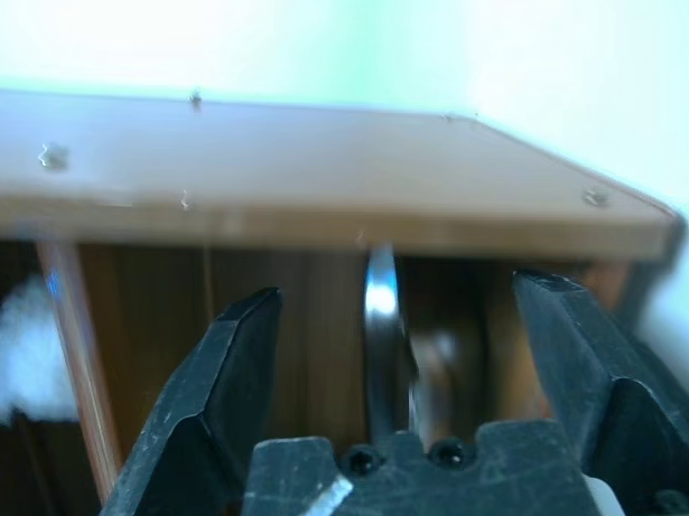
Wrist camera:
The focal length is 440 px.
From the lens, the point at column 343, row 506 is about 57 millimetres away.
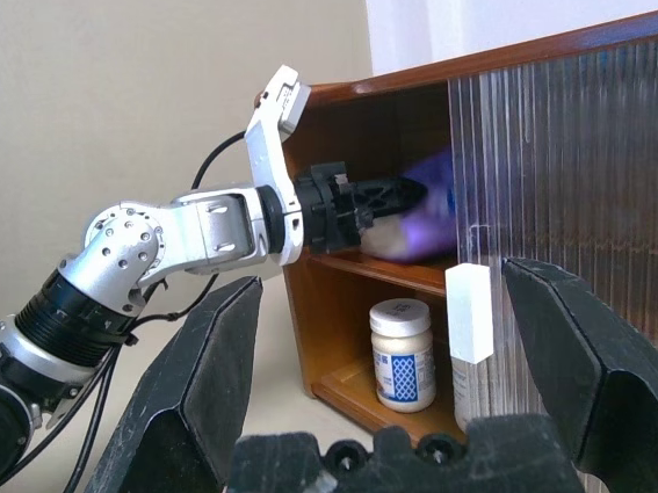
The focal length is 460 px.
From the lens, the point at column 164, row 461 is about 66 millimetres away.
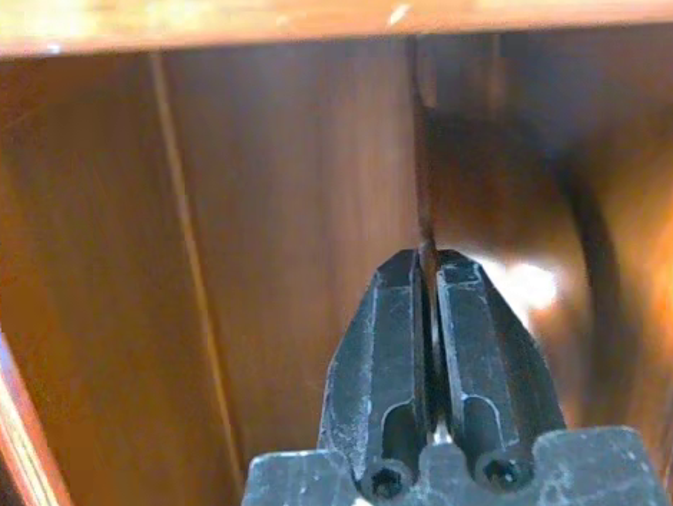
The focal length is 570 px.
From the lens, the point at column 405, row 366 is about 74 millimetres away.
